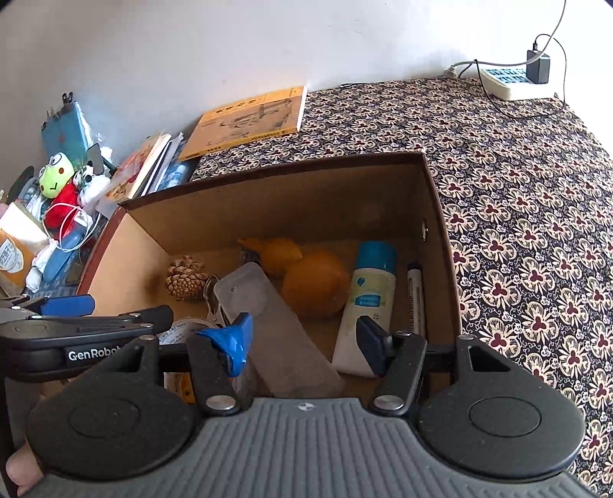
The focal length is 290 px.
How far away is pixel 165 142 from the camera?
568mm

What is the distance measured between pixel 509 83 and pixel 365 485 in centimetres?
58.4

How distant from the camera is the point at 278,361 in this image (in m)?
0.207

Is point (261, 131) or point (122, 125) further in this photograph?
point (122, 125)

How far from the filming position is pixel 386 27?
1.329 feet

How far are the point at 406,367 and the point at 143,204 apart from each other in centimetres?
29.9

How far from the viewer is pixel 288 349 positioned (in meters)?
0.210

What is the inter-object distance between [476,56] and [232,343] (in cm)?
65.3

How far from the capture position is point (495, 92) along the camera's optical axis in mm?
381

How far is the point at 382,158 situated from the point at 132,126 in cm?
71.2

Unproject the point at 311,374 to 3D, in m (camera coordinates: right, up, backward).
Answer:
(0.003, -0.093, -0.199)

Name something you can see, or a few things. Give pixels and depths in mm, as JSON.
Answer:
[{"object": "orange gourd", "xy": [314, 284], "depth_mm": 225}, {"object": "frosted plastic case", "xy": [275, 326], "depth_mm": 222}, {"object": "open cardboard box", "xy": [275, 203], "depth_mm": 260}, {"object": "blue cap", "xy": [376, 256], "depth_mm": 251}, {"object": "power strip", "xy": [513, 81], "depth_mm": 355}, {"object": "yellow book", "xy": [248, 119], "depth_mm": 499}]

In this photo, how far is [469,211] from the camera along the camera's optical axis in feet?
0.913

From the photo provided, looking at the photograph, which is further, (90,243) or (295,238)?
(90,243)

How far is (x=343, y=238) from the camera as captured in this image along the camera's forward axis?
286mm

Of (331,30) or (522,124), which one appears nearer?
(522,124)

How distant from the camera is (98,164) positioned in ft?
1.792

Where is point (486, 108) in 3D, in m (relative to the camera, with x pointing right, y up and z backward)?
(0.307, 0.244, -0.377)
